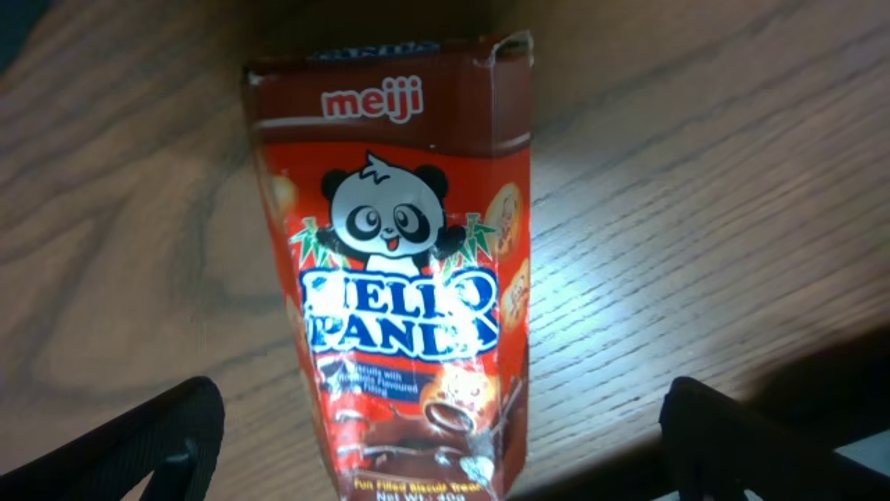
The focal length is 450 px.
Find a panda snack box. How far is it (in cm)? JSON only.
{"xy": [391, 124], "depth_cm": 10.4}
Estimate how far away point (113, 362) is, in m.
0.183
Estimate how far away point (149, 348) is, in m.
0.180
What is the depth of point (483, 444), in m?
0.137
